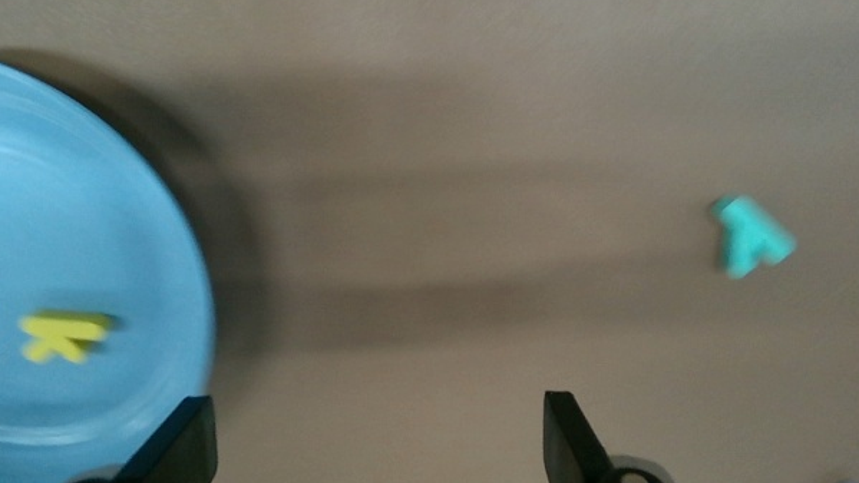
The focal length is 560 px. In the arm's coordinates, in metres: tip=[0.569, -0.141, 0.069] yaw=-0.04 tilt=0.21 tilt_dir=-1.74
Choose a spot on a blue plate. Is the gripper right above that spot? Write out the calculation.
Blue plate: pixel (66, 224)
Where the gripper would land: (398, 286)
Offset right in the image: about -0.135 m
Offset up in the image: about 0.032 m
Image right, in the arm's axes = (cos(yaw), sin(yaw)) = (cos(-0.04), sin(-0.04)) = (0.999, -0.040)
Image up, in the arm's axes = (-sin(yaw), cos(yaw)) = (0.040, 0.999)
Move = offset right * image right + offset up * image up = -0.135 * (0.999, -0.040) + 0.032 * (0.040, 0.999) = (-0.134, 0.037) m
Goal = tip + move = (0.569, -0.141) + (-0.134, 0.037) = (0.435, -0.104) m
Distance to move = sqrt((-0.134)^2 + 0.037^2) = 0.139 m
Lined up (within 0.02 m)? 0.139 >= 0.02, so no
